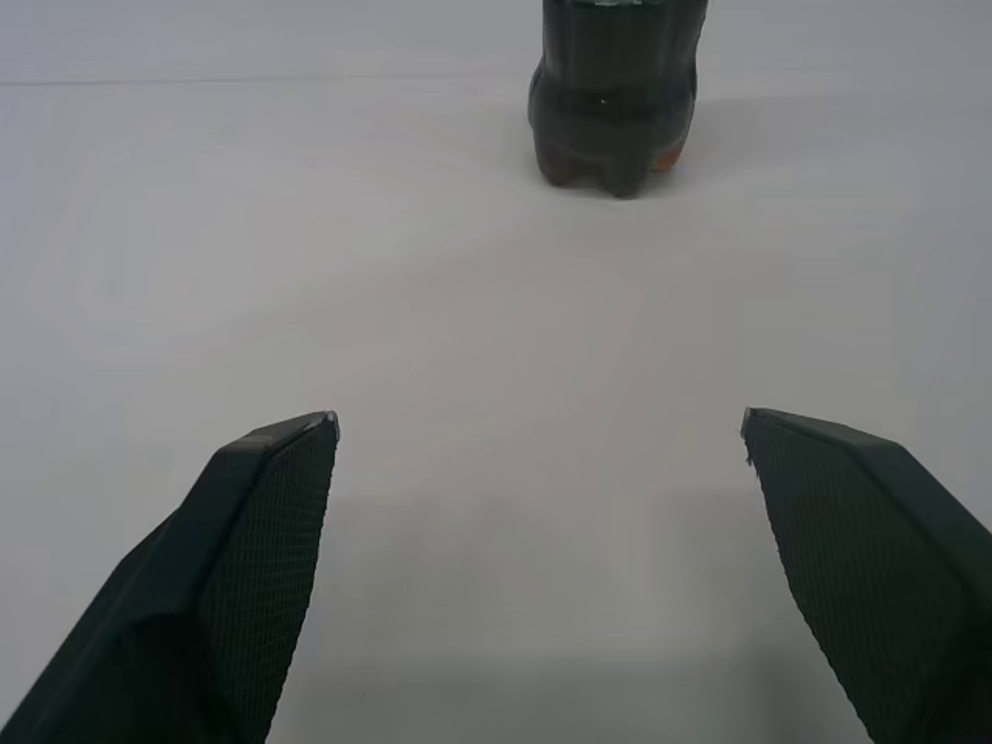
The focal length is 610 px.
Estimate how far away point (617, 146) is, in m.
0.20
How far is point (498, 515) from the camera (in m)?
0.13
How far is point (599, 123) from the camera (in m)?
0.20
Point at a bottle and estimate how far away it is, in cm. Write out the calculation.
Position in the image: (611, 104)
Edge pixels: (532, 84), (694, 102)
Size in the image = sqrt((694 - 532)^2 + (102 - 84)^2) = 163 px
True size ≈ 5.5 cm
Depth = focal length * true size / size in the image = 610 * 5.5 / 163 = 20.6 cm
